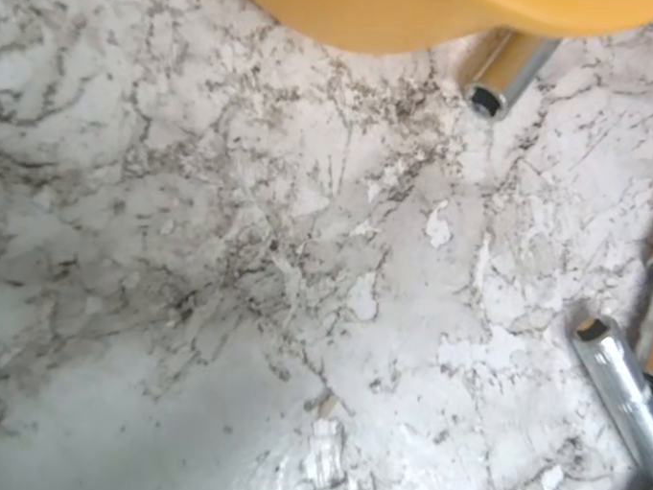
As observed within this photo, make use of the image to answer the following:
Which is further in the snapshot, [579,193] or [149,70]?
[579,193]

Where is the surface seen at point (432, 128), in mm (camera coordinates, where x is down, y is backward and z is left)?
(-25, -148, -25)

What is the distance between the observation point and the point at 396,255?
14.4cm

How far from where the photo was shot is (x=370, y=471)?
143mm

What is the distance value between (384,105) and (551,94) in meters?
0.050

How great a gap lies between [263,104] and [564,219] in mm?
85

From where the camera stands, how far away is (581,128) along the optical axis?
169mm

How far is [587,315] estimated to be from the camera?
0.562 feet

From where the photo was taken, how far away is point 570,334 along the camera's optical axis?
0.169 metres

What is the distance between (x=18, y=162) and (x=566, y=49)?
0.133 meters

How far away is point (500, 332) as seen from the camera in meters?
0.158

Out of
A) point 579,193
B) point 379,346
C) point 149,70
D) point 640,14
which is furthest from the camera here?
point 579,193

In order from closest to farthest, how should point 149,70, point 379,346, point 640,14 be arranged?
point 640,14, point 149,70, point 379,346

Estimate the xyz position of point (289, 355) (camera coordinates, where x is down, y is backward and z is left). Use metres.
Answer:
(0.021, -0.133, 0.008)

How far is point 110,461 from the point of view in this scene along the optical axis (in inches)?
4.66

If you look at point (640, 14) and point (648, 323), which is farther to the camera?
point (648, 323)

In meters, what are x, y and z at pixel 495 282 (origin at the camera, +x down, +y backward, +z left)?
(0.008, -0.157, -0.041)

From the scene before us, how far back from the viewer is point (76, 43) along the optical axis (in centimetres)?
11.3

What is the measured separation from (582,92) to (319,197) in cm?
8.1

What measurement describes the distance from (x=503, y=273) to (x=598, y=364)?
0.108ft

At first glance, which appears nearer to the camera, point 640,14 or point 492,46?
point 640,14

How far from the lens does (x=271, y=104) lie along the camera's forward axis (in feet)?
0.428

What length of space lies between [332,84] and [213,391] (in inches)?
2.52
